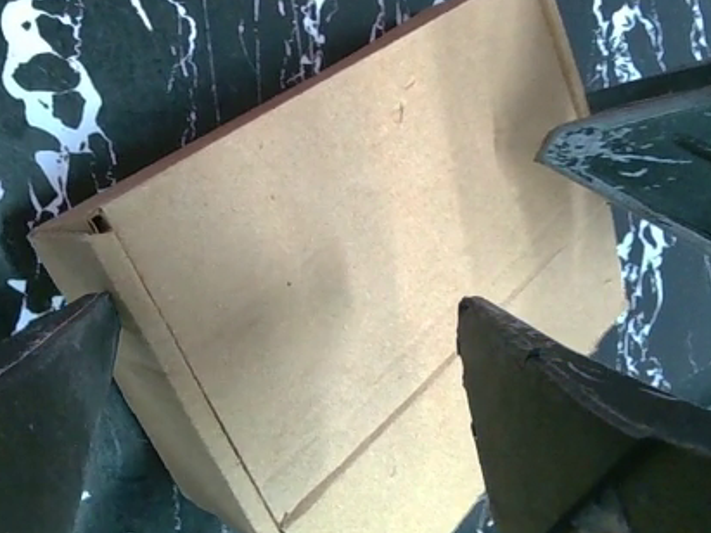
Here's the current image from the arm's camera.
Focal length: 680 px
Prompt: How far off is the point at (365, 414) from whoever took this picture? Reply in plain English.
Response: From where the picture was taken, the point at (365, 414) is about 0.186m away.

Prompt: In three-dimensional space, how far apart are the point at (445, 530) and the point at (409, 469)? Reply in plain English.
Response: The actual distance between the point at (445, 530) and the point at (409, 469) is close to 0.028m.

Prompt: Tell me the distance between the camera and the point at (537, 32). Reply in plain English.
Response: The point at (537, 32) has a depth from the camera of 0.230m.

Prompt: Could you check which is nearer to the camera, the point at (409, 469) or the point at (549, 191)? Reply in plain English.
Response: From the camera's viewpoint, the closer of the point at (409, 469) and the point at (549, 191) is the point at (409, 469).

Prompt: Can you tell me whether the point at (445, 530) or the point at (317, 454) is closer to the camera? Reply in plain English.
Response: Of the two, the point at (445, 530) and the point at (317, 454), the one nearest the camera is the point at (317, 454).

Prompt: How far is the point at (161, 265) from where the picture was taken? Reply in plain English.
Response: The photo places the point at (161, 265) at a depth of 0.144m.

